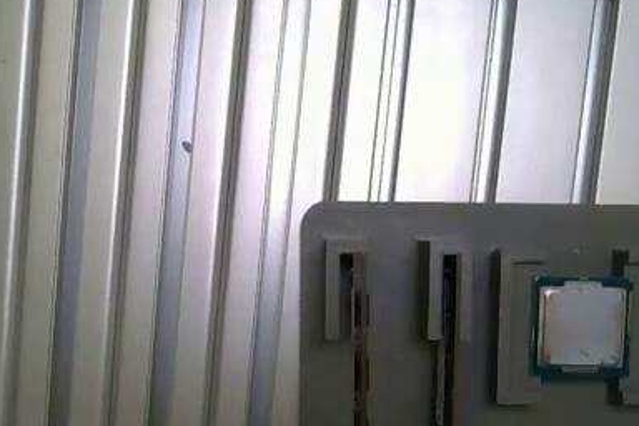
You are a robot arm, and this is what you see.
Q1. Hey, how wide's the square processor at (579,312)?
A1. 0.035 metres.

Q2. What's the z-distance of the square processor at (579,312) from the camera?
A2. 0.242 metres.

